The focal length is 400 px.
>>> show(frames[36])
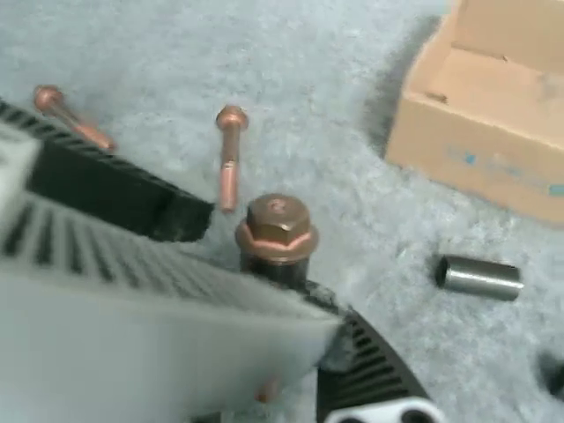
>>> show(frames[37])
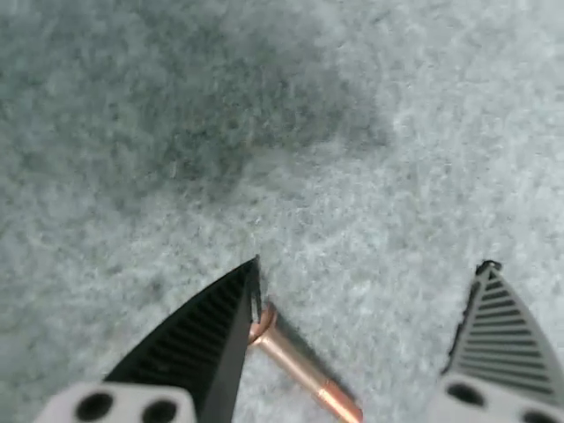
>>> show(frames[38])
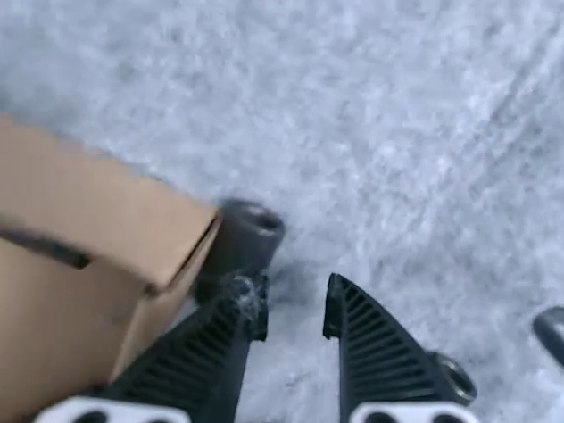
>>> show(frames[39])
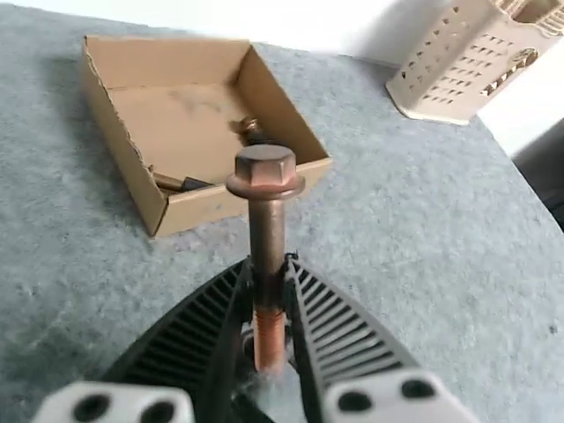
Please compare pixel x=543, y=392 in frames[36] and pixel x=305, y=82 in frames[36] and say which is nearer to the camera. Closer: pixel x=543, y=392 in frames[36]
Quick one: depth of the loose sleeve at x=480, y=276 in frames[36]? Its depth is about 189 millimetres.
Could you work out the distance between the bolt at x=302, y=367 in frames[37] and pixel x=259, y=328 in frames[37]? roughly 24 millimetres
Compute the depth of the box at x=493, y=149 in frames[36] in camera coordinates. The box at x=493, y=149 in frames[36] sits about 206 millimetres away.
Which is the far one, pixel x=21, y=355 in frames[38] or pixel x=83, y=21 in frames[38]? Pixel x=21, y=355 in frames[38], I'd say.
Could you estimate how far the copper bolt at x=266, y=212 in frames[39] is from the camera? The depth is 115 millimetres.
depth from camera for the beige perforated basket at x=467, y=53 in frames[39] About 497 millimetres from the camera.
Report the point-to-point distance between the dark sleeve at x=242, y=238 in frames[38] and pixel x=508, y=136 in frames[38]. Just about 82 millimetres.
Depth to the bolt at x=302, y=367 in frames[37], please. 151 millimetres.
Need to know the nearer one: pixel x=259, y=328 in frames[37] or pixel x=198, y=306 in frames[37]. Pixel x=198, y=306 in frames[37] sits closer.
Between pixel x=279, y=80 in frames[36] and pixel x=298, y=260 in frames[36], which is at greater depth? Pixel x=279, y=80 in frames[36] sits farther back.
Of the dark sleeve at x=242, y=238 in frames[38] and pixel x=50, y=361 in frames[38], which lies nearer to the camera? It's the dark sleeve at x=242, y=238 in frames[38].
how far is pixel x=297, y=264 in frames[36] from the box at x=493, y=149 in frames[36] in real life Somewhere around 156 millimetres.
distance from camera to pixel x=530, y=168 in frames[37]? 203 millimetres, roughly.
